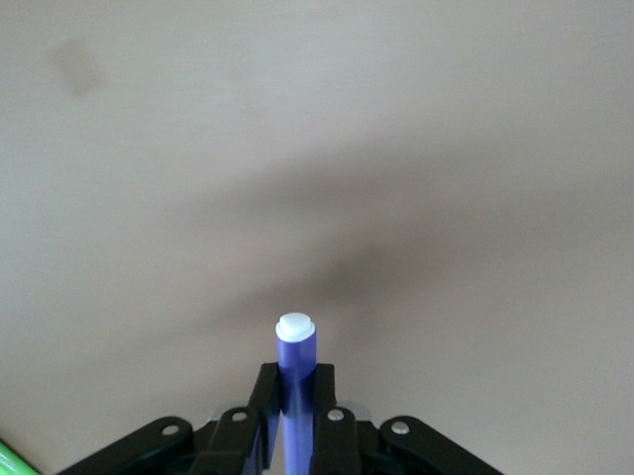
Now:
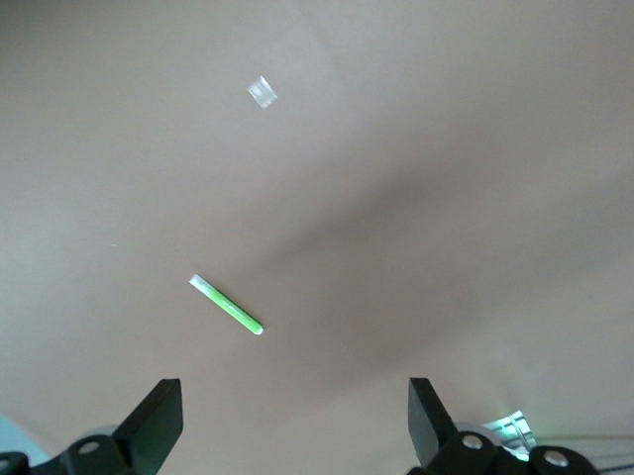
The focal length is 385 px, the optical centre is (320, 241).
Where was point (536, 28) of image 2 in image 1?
[605, 71]
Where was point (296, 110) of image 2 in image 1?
[137, 121]
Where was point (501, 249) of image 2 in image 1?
[467, 424]
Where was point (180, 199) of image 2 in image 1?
out of view
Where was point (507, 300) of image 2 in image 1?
out of view
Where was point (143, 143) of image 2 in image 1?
out of view
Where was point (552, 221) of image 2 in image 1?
[556, 395]
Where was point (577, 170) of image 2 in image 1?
[614, 325]
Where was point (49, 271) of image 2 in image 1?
out of view
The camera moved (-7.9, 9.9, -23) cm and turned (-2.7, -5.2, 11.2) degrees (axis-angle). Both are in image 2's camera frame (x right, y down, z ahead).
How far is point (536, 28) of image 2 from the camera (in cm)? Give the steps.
Same point in image 1: (605, 71)
Lens distortion: small
With the camera's turn undone = (605, 71) rotated by (2.7, 5.2, -11.2) degrees = (626, -26)
Parallax in x = 626 - 536 = 90 px
Pixels from centre = 626 - 320 = 306 px
Depth = (focal length × move right - pixels from centre × move ahead) / parallax = (385 × (-7.9) - 306 × (-23)) / 90 = (-3041.5 - (-7038)) / 90 = 3996.5 / 90 = 44.4 cm
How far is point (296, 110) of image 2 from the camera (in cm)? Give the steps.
Same point in image 1: (137, 121)
Lens distortion: small
With the camera's turn undone = (137, 121) rotated by (2.7, 5.2, -11.2) degrees = (155, 140)
Parallax in x = 155 - 296 = -141 px
Pixels from centre = 155 - 320 = -165 px
Depth = (focal length × move right - pixels from centre × move ahead) / parallax = (385 × (-7.9) - (-165) × (-23)) / (-141) = (-3041.5 - 3795) / (-141) = -6836.5 / (-141) = 48.5 cm
